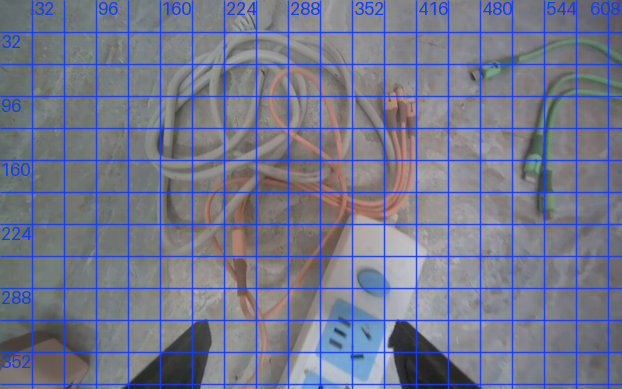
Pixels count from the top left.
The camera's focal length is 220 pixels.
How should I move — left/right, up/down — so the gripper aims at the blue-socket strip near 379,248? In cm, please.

Right 5.3 cm, up 0.1 cm

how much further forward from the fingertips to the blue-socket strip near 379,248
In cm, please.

5.3 cm

